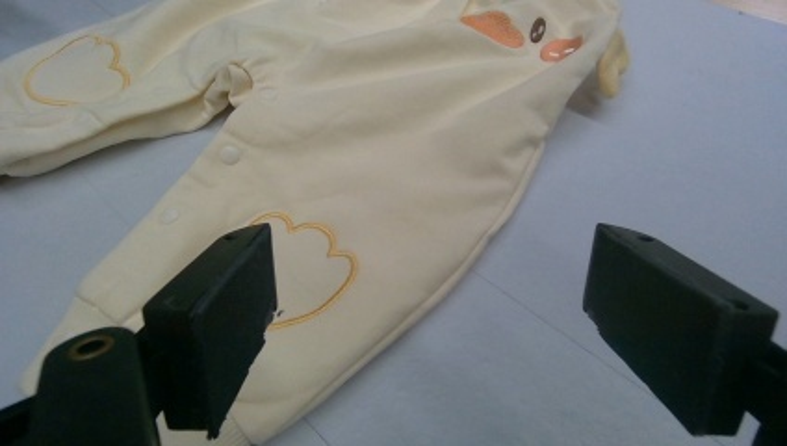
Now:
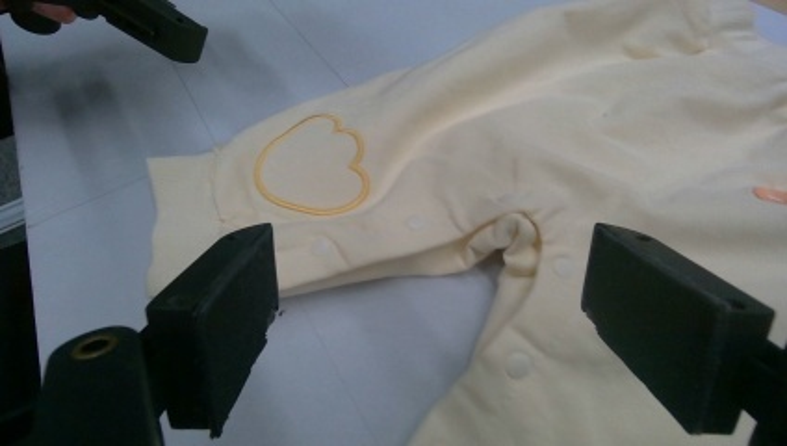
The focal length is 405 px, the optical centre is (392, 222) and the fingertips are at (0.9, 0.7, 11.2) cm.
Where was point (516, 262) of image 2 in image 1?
[237, 100]
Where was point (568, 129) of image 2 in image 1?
[289, 15]
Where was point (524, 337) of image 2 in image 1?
[233, 136]
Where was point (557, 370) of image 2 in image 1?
[261, 154]
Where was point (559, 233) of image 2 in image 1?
[268, 74]
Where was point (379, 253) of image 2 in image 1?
[128, 112]
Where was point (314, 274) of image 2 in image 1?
[75, 135]
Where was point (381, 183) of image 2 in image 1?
[140, 75]
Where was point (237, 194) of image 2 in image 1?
[6, 101]
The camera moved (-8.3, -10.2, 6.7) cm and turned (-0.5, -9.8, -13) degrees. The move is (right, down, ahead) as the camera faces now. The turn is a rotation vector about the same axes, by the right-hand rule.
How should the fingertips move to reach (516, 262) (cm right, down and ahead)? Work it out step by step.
In image 1: (237, 100)
Lens distortion: small
Without the rotation = (237, 100) rotated by (0.5, 9.8, 13) degrees = (341, 79)
Shift in y = 79 - 262 = -183 px
Pixels from centre = 79 - 222 = -143 px
Depth = (focal length * move down - pixels from centre * move ahead) / shift = (405 * (-10.2) - (-143) * 6.7) / (-183) = (-4131 - (-958.1)) / (-183) = -3172.9 / (-183) = 17.3 cm
Right of the camera = (x - centre x) * depth / focal length = (516 - 392) * 17.3 / 405 = 5.3 cm
Down from the camera = (y - centre y) * depth / focal length = (262 - 222) * 17.3 / 405 = 1.7 cm
From the fingertips = (right, down, depth) - fingertips = (5.3, 1.7, 17.3) - (0.9, 0.7, 11.2) = (4.4, 1.0, 6.1) cm
Between the fingers? no
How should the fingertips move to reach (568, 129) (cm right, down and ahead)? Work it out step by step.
In image 1: (289, 15)
Lens distortion: small
Without the rotation = (289, 15) rotated by (0.5, 9.8, 13) degrees = (408, 4)
Shift in x = 408 - 568 = -160 px
Pixels from centre = 408 - 392 = 16 px
Depth = (focal length * move right - pixels from centre * move ahead) / shift = (405 * (-8.3) - 16 * 6.7) / (-160) = (-3361.5 - 107.2) / (-160) = -3468.7 / (-160) = 21.7 cm
Right of the camera = (x - centre x) * depth / focal length = (568 - 392) * 21.7 / 405 = 9.4 cm
Down from the camera = (y - centre y) * depth / focal length = (129 - 222) * 21.7 / 405 = -5.0 cm
From the fingertips = (right, down, depth) - fingertips = (9.4, -5.0, 21.7) - (0.9, 0.7, 11.2) = (8.5, -5.7, 10.5) cm
Between the fingers? no
